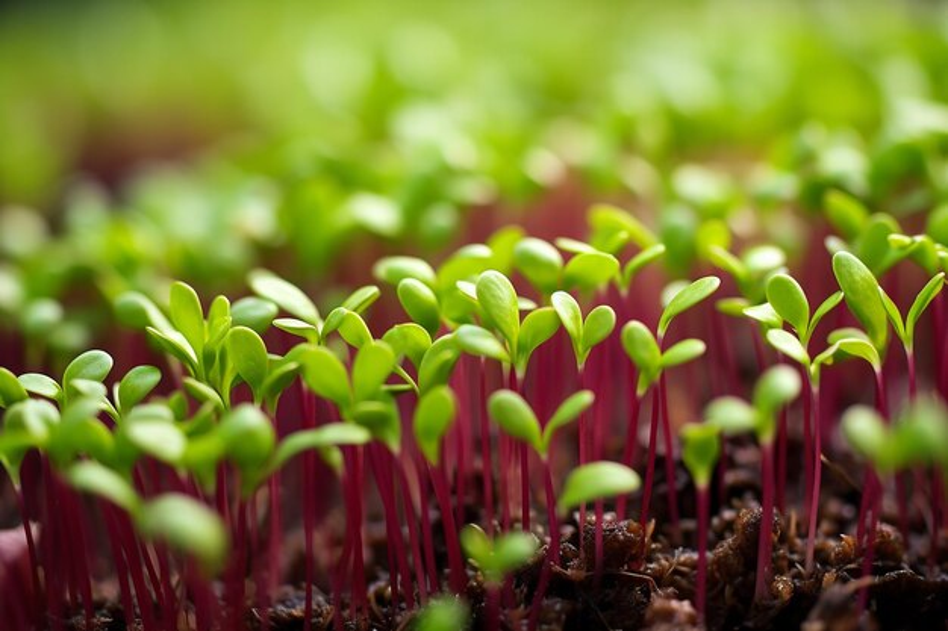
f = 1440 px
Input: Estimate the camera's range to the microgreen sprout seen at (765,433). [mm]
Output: 253 mm.
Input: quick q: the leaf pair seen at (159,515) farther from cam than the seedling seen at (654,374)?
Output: No.
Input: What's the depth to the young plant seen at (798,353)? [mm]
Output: 266 mm.
